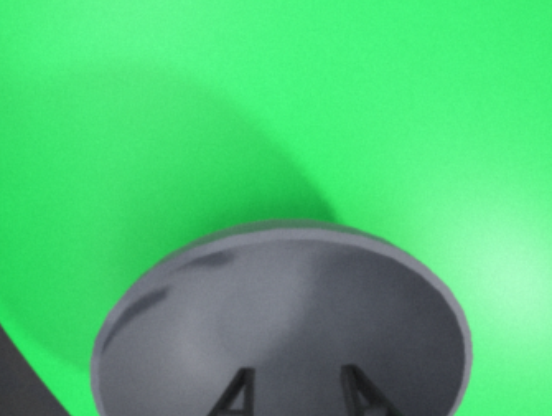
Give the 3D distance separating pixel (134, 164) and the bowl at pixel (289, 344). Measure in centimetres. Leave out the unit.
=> 9.8
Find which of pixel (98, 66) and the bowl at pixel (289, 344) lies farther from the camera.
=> bowl at pixel (289, 344)
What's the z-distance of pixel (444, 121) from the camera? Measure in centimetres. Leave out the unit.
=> 15.6
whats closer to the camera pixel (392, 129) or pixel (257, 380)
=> pixel (392, 129)
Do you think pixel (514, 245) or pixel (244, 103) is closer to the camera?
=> pixel (244, 103)
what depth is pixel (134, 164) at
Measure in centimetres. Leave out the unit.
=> 15.4
